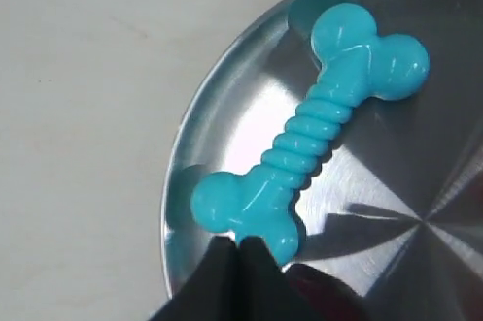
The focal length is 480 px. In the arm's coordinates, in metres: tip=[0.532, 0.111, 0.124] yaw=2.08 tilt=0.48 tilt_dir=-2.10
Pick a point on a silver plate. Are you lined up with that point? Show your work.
Silver plate: at (418, 213)
Where the gripper would land: (283, 236)
Error right in the picture: about 0.061 m
Error up in the picture: about 0.011 m
Picture right, in the arm's axes = (cos(yaw), sin(yaw)) = (cos(2.08), sin(2.08)) = (-0.487, 0.873)
Picture up, in the arm's axes = (-sin(yaw), cos(yaw)) = (-0.873, -0.487)
Move = error right * picture right + error up * picture up = 0.061 * (-0.487, 0.873) + 0.011 * (-0.873, -0.487) = (-0.039, 0.048) m
Goal = tip + move = (0.532, 0.111) + (-0.039, 0.048) = (0.493, 0.159) m
Length of the move = sqrt((-0.039)^2 + 0.048^2) = 0.062 m
Lined up (within 0.02 m)? 0.062 >= 0.02, so no
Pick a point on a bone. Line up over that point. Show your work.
Bone: at (364, 64)
Where the gripper would land: (283, 236)
Error right in the picture: about 0.035 m
Error up in the picture: about 0.080 m
Picture right, in the arm's axes = (cos(yaw), sin(yaw)) = (cos(2.08), sin(2.08)) = (-0.487, 0.873)
Picture up, in the arm's axes = (-sin(yaw), cos(yaw)) = (-0.873, -0.487)
Move = error right * picture right + error up * picture up = 0.035 * (-0.487, 0.873) + 0.080 * (-0.873, -0.487) = (-0.087, -0.008) m
Goal = tip + move = (0.532, 0.111) + (-0.087, -0.008) = (0.445, 0.103) m
Length of the move = sqrt((-0.087)^2 + (-0.008)^2) = 0.087 m
Lined up before moving (within 0.02 m)? 0.087 >= 0.02, so no
